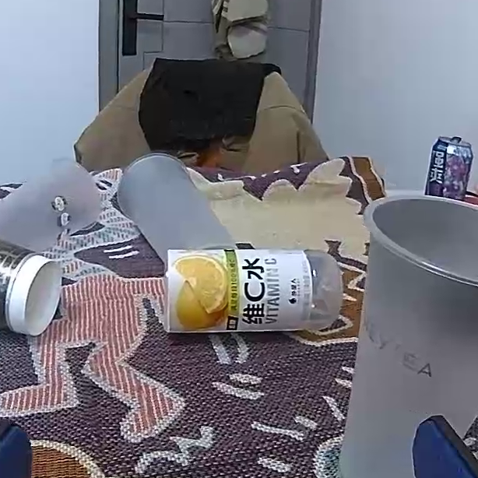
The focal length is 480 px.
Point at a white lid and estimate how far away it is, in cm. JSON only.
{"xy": [32, 300], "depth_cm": 33.2}
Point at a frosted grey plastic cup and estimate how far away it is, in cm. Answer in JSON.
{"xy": [455, 283], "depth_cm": 14.4}
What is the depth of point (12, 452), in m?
0.099
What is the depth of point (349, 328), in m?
0.384
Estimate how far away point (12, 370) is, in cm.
31.8
